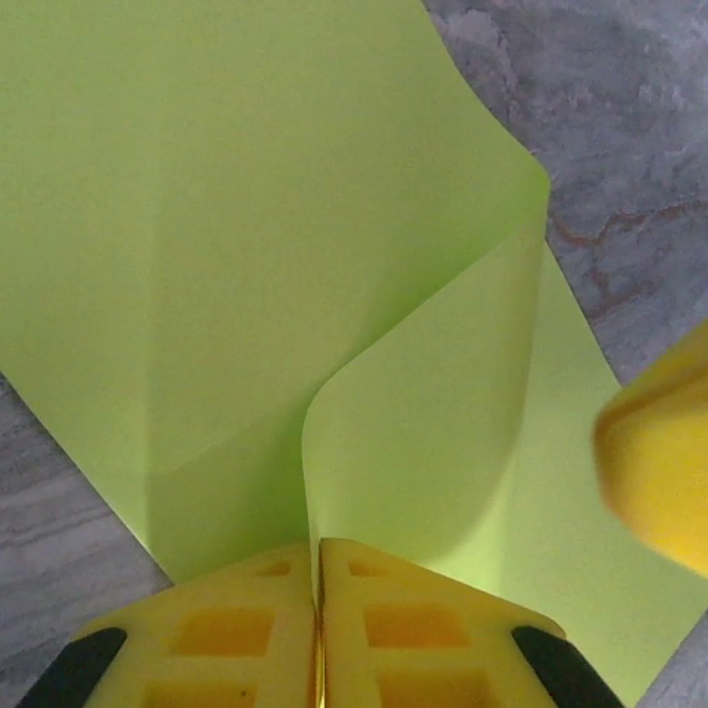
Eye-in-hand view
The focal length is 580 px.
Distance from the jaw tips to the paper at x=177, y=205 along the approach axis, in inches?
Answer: 0.7
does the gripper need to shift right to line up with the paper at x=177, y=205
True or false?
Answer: false
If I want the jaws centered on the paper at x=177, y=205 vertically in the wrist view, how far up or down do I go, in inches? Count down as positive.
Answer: -2.2
